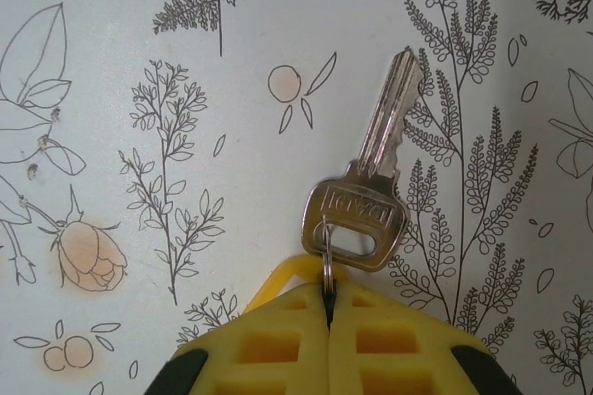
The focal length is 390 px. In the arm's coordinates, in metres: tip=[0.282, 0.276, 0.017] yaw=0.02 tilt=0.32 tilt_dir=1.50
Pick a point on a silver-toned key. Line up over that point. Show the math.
Silver-toned key: at (368, 185)
Where the gripper would land: (326, 292)
Error right in the image ≈ 0.011 m
Error up in the image ≈ 0.027 m
Image right, in the arm's axes = (cos(yaw), sin(yaw)) = (cos(0.02), sin(0.02)) = (1.000, 0.020)
Image up, in the arm's axes = (-sin(yaw), cos(yaw)) = (-0.020, 1.000)
Move = error right × image right + error up × image up = 0.011 × (1.000, 0.020) + 0.027 × (-0.020, 1.000) = (0.010, 0.027) m
Goal = tip + move = (0.282, 0.276) + (0.010, 0.027) = (0.292, 0.303) m
Distance to move = √(0.010² + 0.027²) = 0.029 m
Lined up before moving (within 0.02 m)? 0.029 ≥ 0.02, so no
